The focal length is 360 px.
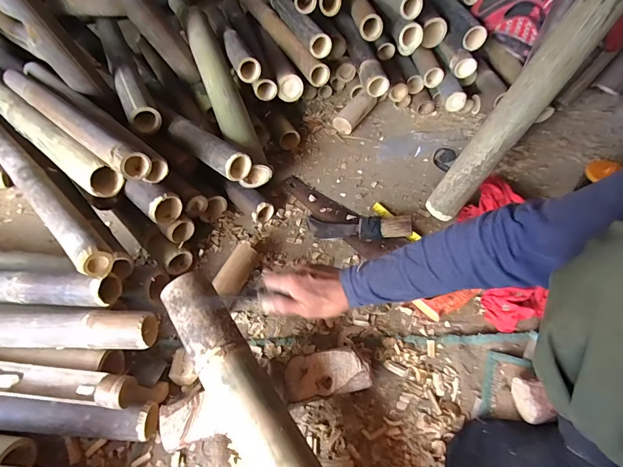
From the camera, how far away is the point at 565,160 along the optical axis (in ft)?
2.863

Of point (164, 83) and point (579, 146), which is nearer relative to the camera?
point (579, 146)

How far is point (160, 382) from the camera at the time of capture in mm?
626

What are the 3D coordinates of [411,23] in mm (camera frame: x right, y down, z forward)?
(240, -503, 863)

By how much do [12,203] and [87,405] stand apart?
0.671 m

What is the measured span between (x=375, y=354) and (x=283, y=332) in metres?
0.175

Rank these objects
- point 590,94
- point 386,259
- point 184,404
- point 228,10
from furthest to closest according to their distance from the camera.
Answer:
point 228,10 → point 590,94 → point 184,404 → point 386,259

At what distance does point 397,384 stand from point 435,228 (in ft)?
1.153

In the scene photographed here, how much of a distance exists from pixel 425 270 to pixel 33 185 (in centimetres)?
73.1

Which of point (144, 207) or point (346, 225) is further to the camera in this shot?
point (346, 225)

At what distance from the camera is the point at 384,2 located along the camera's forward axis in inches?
39.06

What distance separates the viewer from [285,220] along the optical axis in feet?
2.783

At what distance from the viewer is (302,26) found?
921 millimetres

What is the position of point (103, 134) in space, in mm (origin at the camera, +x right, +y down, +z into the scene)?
(-374, -177, 646)

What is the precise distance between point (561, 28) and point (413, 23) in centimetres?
37.0

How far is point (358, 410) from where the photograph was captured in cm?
58.8

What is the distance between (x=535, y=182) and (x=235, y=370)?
77.9 centimetres

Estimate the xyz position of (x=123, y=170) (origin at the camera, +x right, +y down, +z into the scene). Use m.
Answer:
(-0.312, -0.105, 0.597)

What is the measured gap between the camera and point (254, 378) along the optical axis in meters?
0.500

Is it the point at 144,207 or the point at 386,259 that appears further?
the point at 144,207

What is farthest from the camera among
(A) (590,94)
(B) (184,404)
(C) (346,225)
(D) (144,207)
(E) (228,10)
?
(E) (228,10)

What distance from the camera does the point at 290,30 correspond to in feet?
3.317

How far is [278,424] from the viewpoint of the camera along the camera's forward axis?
0.470 meters
